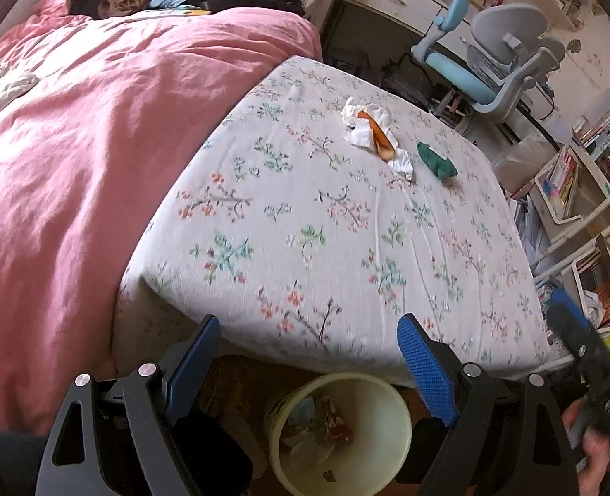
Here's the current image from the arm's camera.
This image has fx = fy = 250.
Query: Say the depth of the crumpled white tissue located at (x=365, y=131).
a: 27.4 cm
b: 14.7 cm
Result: a: 27.4 cm
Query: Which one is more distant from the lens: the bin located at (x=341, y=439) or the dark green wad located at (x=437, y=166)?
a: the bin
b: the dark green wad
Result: a: the bin
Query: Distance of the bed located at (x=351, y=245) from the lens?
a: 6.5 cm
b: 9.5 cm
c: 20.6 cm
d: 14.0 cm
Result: c: 20.6 cm
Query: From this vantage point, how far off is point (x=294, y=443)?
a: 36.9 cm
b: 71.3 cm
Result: a: 36.9 cm
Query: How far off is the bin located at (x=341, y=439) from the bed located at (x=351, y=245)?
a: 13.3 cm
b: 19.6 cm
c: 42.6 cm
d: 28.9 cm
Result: c: 42.6 cm
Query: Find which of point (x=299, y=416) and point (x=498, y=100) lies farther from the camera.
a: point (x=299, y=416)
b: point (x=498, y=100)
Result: b: point (x=498, y=100)
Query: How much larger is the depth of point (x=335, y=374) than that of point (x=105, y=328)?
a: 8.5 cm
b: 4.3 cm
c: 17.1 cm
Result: c: 17.1 cm
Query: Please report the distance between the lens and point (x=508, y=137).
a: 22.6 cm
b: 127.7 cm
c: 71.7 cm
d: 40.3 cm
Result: c: 71.7 cm
